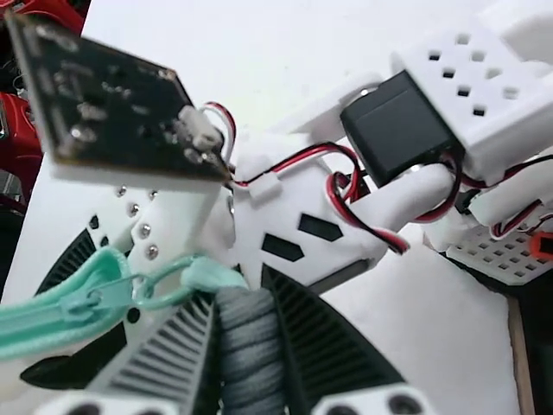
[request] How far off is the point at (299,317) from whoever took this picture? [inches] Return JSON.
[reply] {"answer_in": 4.0}
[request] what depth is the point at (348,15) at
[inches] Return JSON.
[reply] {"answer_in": 15.1}
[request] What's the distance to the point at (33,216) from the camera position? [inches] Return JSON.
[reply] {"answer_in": 19.6}
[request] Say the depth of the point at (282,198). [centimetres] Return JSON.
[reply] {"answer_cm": 15.4}
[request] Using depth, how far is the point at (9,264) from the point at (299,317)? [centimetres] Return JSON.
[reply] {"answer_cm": 52.6}
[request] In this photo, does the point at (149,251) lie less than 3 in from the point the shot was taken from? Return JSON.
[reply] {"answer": false}
